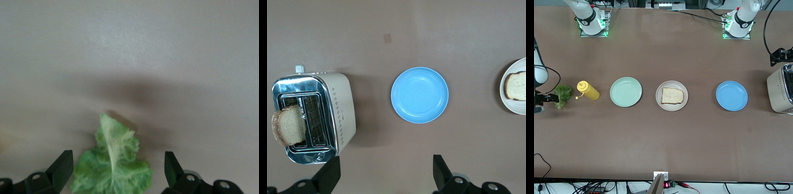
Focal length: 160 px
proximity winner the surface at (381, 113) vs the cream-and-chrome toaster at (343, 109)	the cream-and-chrome toaster at (343, 109)
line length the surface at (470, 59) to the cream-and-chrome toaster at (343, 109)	44.8 cm
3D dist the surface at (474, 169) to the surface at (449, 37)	50.7 cm
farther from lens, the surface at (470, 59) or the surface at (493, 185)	the surface at (470, 59)
